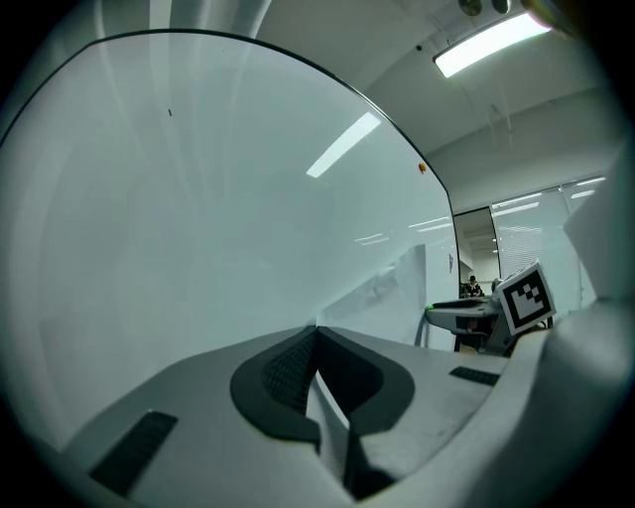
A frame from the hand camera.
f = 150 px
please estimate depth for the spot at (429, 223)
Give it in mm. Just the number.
285
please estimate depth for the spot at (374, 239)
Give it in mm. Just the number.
165
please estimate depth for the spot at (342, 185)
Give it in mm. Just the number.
150
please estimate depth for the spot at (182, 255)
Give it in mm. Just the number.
72
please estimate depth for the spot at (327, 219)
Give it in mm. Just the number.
133
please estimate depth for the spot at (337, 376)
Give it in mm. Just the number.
77
